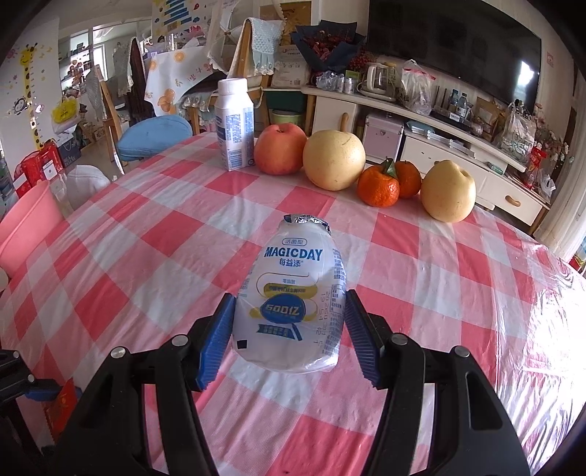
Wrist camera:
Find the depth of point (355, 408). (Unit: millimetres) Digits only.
110
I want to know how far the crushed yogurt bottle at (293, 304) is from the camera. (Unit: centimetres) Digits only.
11
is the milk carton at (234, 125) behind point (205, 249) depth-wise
Yes.
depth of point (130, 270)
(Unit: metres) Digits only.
0.18
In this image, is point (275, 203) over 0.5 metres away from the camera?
No.
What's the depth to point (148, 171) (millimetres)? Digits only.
324
